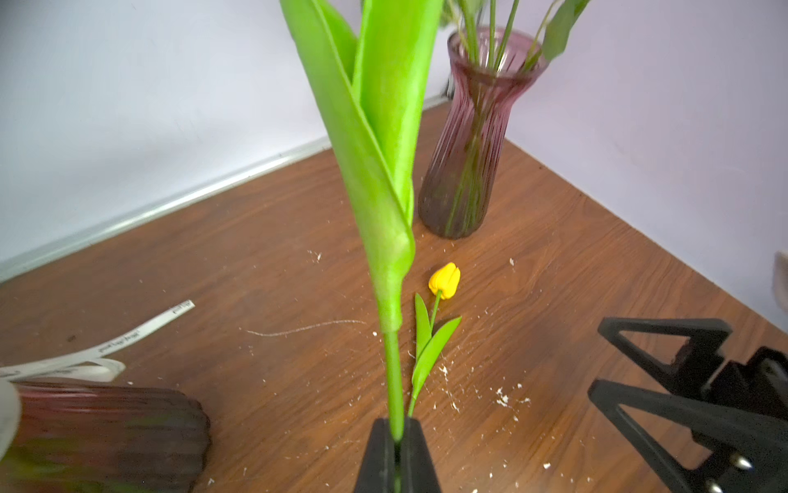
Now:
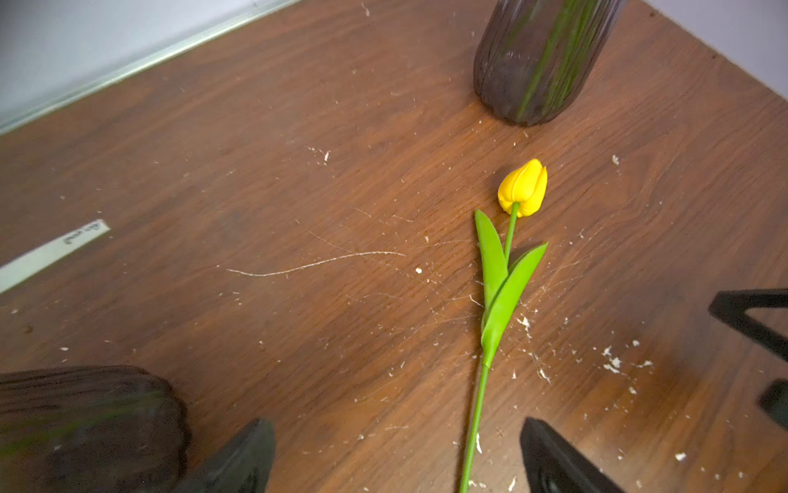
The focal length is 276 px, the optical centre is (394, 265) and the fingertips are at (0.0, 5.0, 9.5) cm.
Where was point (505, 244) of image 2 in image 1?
[431, 317]
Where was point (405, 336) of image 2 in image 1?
[362, 378]
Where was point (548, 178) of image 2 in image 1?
[462, 274]
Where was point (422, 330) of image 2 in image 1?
[374, 374]
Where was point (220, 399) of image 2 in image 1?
[232, 419]
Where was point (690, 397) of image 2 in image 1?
[555, 424]
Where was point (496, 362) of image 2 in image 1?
[422, 397]
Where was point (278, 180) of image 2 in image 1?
[285, 272]
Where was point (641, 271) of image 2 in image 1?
[526, 336]
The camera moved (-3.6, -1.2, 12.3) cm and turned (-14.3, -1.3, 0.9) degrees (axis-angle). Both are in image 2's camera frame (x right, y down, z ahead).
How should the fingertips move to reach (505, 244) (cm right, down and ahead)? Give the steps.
In image 1: (431, 317)
Lens distortion: small
Without the rotation = (431, 317) rotated by (14.3, 1.3, -0.9) degrees = (437, 247)
Parallax in x = 437 - 505 = -68 px
Pixels from centre = 437 - 394 = 43 px
Depth = (focal length · move right - pixels from centre · move ahead) / parallax = (276 · (-3.6) - 43 · 12.3) / (-68) = (-993.6 - 528.9) / (-68) = -1522.5 / (-68) = 22.4 cm
Right of the camera = (x - centre x) · depth / focal length = (505 - 394) · 22.4 / 276 = 9.0 cm
Down from the camera = (y - centre y) · depth / focal length = (244 - 265) · 22.4 / 276 = -1.7 cm
Offset = (right, down, depth) - fingertips = (9.0, -1.7, 22.4) - (0.0, 5.0, 9.5) = (9.0, -6.7, 12.9) cm
Between the fingers? no
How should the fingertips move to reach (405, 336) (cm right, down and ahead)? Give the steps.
In image 1: (362, 378)
Lens distortion: small
Without the rotation = (362, 378) rotated by (14.3, 1.3, -0.9) degrees = (371, 304)
Parallax in x = 371 - 405 = -34 px
Pixels from centre = 371 - 394 = -23 px
Depth = (focal length · move right - pixels from centre · move ahead) / parallax = (276 · (-3.6) - (-23) · 12.3) / (-34) = (-993.6 - (-282.9)) / (-34) = -710.7 / (-34) = 20.9 cm
Right of the camera ≈ 0.8 cm
Down from the camera ≈ 4.9 cm
Offset = (right, down, depth) - fingertips = (0.8, 4.9, 20.9) - (0.0, 5.0, 9.5) = (0.8, -0.1, 11.4) cm
Between the fingers? no
